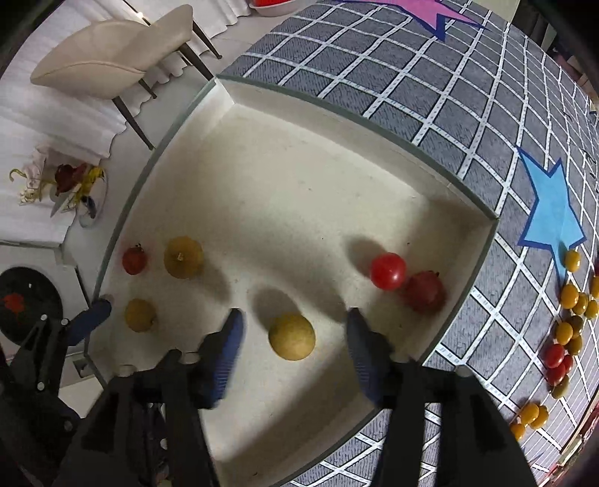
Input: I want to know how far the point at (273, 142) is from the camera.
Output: 14.7 cm or so.
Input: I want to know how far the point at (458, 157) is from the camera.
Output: 12.1 cm or so.
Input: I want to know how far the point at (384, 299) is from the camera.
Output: 12.6 cm or so.
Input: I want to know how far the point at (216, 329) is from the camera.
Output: 14.5 cm or so.
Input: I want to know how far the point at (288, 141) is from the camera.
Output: 14.5 cm or so.
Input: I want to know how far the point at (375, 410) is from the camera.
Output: 9.5 cm or so.
